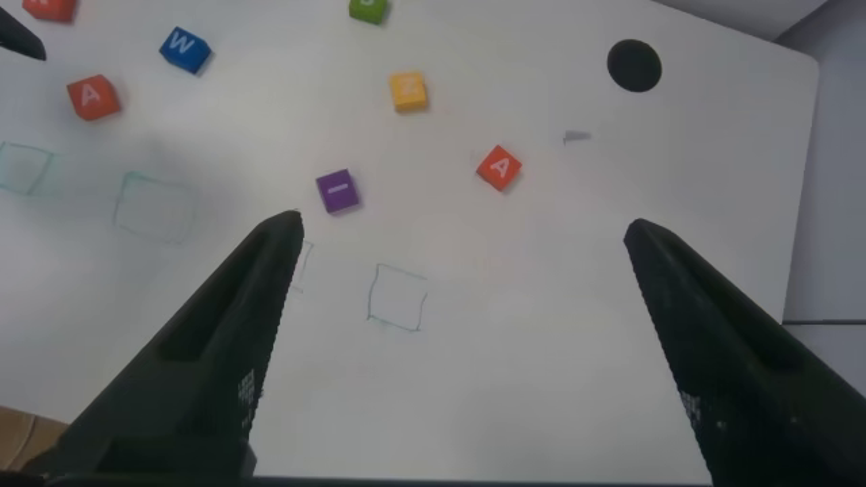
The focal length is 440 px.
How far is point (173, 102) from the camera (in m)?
0.397
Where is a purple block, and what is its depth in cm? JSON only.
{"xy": [338, 191], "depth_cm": 38.4}
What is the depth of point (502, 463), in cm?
37.7
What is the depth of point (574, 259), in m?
0.413
